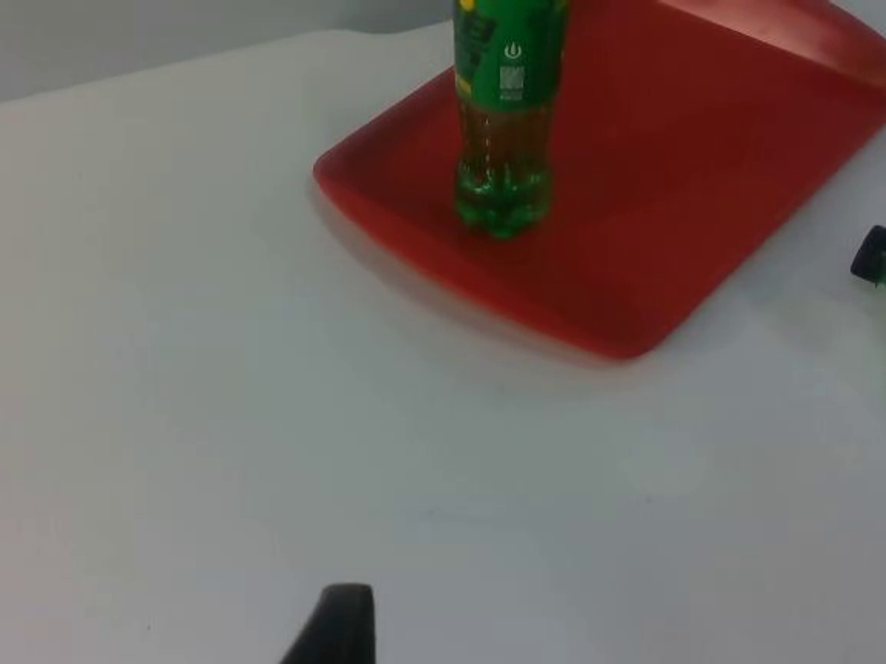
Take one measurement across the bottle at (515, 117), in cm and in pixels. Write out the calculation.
Physical span ≈ 4.9 cm
Endpoints: (460, 114), (549, 119)
Span in the image = √((549 − 460)² + (119 − 114)²) = 89 px
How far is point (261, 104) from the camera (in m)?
0.686
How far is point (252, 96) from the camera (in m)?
0.694
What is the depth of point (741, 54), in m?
0.688
